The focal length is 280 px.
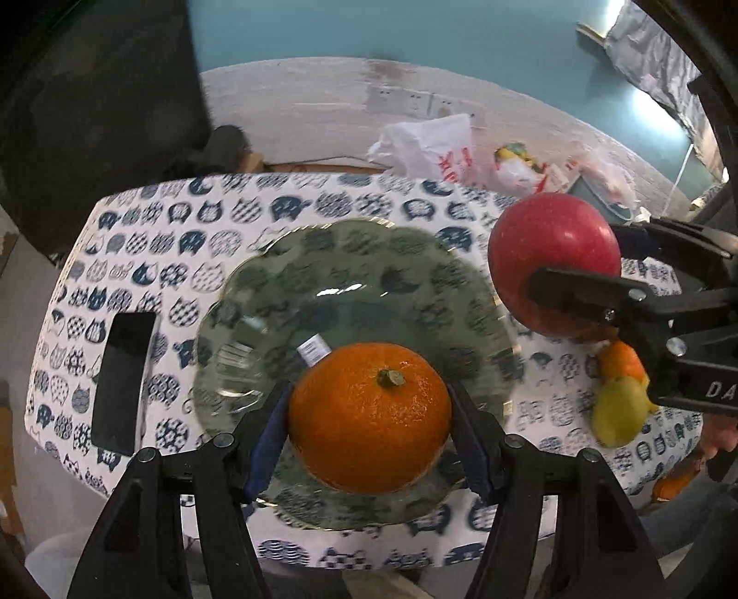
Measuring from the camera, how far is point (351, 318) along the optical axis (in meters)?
0.262

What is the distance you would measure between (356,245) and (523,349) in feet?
0.632

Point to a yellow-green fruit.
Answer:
[618,410]

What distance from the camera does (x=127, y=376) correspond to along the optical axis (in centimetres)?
20.6

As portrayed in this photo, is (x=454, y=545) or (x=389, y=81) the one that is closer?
(x=454, y=545)

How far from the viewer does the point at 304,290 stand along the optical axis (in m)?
0.269

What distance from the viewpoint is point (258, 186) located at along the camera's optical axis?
0.999 ft

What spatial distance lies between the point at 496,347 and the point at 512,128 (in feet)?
2.577

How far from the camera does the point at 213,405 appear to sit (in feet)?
0.684

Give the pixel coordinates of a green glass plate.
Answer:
(323, 277)

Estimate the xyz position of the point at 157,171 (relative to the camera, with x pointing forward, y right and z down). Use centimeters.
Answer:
(50.2, -52.5, -35.0)

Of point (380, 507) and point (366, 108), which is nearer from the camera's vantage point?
point (380, 507)

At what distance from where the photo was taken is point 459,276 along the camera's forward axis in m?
0.243

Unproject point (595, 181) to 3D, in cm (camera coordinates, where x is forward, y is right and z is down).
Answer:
(57.3, 68.1, -38.6)

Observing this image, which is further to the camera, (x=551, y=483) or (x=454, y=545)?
(x=454, y=545)

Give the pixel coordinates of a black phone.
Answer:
[122, 383]

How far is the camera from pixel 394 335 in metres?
0.252

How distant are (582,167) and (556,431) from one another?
83.4cm

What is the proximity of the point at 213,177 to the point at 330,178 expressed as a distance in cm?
15.9

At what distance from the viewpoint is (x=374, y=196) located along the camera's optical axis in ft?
1.015
